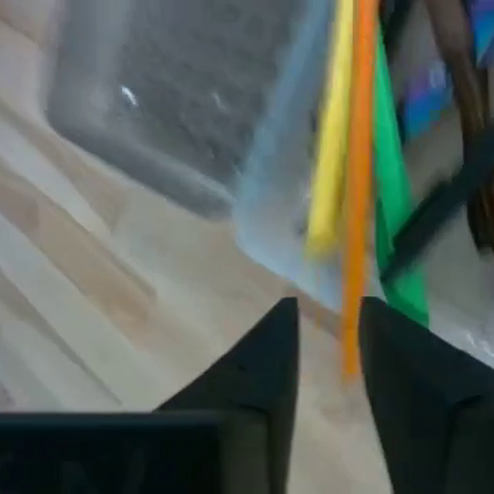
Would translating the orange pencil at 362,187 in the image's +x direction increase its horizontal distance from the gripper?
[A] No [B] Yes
B
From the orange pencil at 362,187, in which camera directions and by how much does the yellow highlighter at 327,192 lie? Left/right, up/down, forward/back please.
Left 0.5 in; down 0.0 in; forward 0.6 in.
